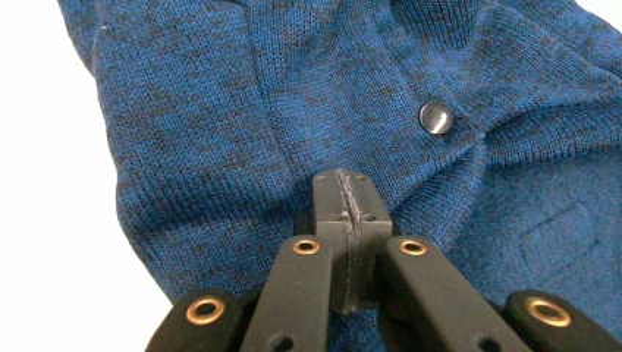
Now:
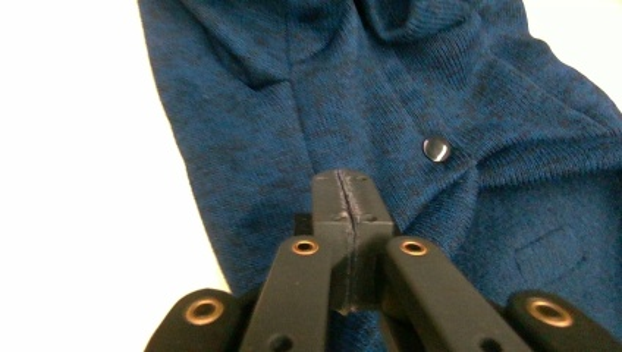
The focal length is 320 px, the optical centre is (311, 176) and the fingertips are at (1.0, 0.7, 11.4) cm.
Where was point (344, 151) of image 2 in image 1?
[313, 115]
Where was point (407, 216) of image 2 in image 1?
[392, 198]
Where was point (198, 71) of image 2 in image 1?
out of view
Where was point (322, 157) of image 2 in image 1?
[285, 121]
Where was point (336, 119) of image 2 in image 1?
[305, 72]
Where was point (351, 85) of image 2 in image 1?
[330, 31]
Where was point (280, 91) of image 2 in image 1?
[229, 19]
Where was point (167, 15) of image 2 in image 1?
out of view
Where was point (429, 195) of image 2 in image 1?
[422, 175]
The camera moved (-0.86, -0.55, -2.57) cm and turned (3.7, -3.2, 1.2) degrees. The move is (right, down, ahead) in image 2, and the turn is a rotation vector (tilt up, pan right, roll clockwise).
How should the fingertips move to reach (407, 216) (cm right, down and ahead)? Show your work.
Match in image 1: (392, 198)
Lens distortion: small
Corrected for the turn = (392, 198) rotated by (-3.7, 3.2, -1.2) degrees = (413, 217)
Parallax in x = 413 - 407 = 6 px, too small to triangulate
Depth ≈ 11.7 cm
Right of the camera = (x - centre x) * depth / focal length = (407 - 311) * 11.7 / 320 = 3.5 cm
Down from the camera = (y - centre y) * depth / focal length = (216 - 176) * 11.7 / 320 = 1.5 cm
From the fingertips = (right, down, depth) - fingertips = (3.5, 1.5, 11.7) - (1.0, 0.7, 11.4) = (2.5, 0.8, 0.3) cm
Would the fingertips close on that exact spot? maybe
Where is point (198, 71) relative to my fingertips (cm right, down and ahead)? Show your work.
Match in image 1: out of view, so can't triangulate
Depth ≈ 15.1 cm
Right of the camera = (x - centre x) * depth / focal length = (198 - 311) * 15.1 / 320 = -5.3 cm
Down from the camera = (y - centre y) * depth / focal length = (71 - 176) * 15.1 / 320 = -5.0 cm
From the fingertips = (right, down, depth) - fingertips = (-5.3, -5.0, 15.1) - (1.0, 0.7, 11.4) = (-6.3, -5.7, 3.7) cm
Would the fingertips close on that exact spot? no
